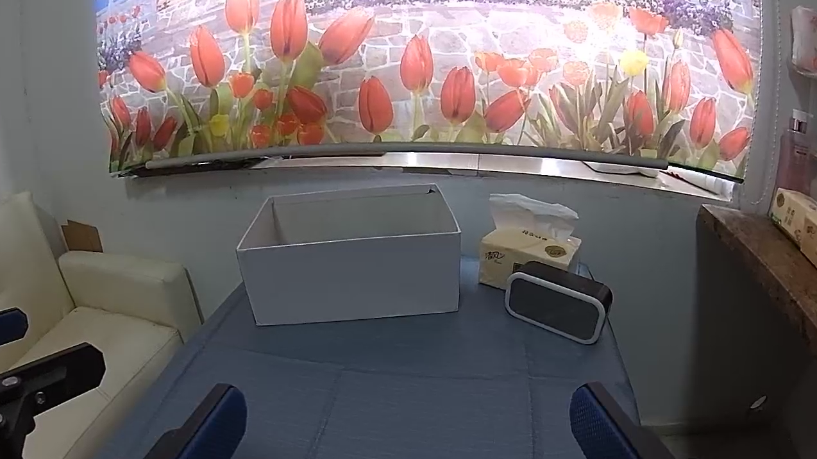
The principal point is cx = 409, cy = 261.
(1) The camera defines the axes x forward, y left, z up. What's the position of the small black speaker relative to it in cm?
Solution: 46.9, -18.4, -3.0
